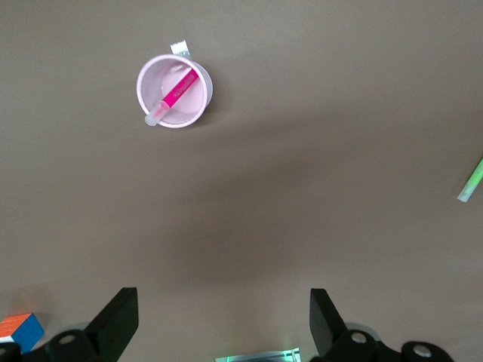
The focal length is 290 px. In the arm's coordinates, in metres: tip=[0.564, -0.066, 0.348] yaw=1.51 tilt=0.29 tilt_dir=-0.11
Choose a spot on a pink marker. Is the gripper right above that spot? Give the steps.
Pink marker: at (158, 112)
Going straight down, the gripper lands at: (240, 143)
Offset right in the picture ~ -0.101 m
Offset up in the picture ~ 0.066 m
Picture right, in the arm's axes = (cos(yaw), sin(yaw)) = (cos(1.51), sin(1.51)) = (0.061, 0.998)
Picture up, in the arm's axes = (-sin(yaw), cos(yaw)) = (-0.998, 0.061)
Move = offset right * picture right + offset up * picture up = -0.101 * (0.061, 0.998) + 0.066 * (-0.998, 0.061) = (-0.072, -0.097) m
Target = tip + move = (0.564, -0.066) + (-0.072, -0.097) = (0.492, -0.163) m
Length of the move = sqrt((-0.072)**2 + (-0.097)**2) = 0.121 m
Lined up (within 0.02 m)? 0.121 >= 0.02, so no
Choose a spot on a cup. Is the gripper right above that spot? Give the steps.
Cup: at (161, 73)
Going straight down, the gripper lands at: (240, 143)
Offset right in the picture ~ -0.112 m
Offset up in the picture ~ 0.112 m
Picture right, in the arm's axes = (cos(yaw), sin(yaw)) = (cos(1.51), sin(1.51)) = (0.061, 0.998)
Picture up, in the arm's axes = (-sin(yaw), cos(yaw)) = (-0.998, 0.061)
Move = offset right * picture right + offset up * picture up = -0.112 * (0.061, 0.998) + 0.112 * (-0.998, 0.061) = (-0.119, -0.105) m
Target = tip + move = (0.564, -0.066) + (-0.119, -0.105) = (0.445, -0.171) m
Length of the move = sqrt((-0.119)**2 + (-0.105)**2) = 0.159 m
Lined up (within 0.02 m)? 0.159 >= 0.02, so no
